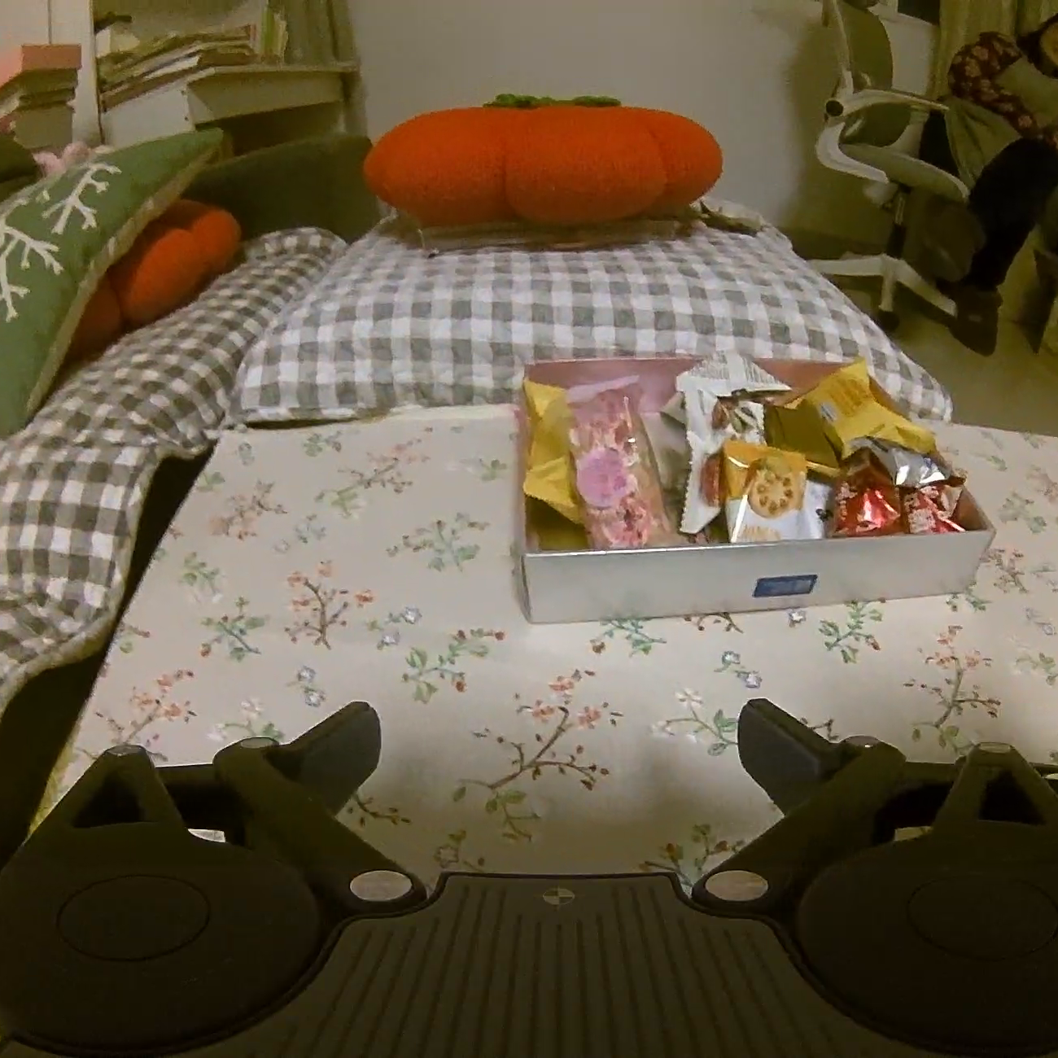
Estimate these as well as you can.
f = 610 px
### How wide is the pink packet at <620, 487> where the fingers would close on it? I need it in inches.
~1.5 in

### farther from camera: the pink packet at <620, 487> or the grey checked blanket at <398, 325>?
The grey checked blanket

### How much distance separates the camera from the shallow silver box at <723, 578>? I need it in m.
~0.274 m

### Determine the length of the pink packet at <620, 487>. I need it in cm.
~8.2 cm

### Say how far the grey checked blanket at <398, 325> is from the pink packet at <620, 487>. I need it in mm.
~246 mm

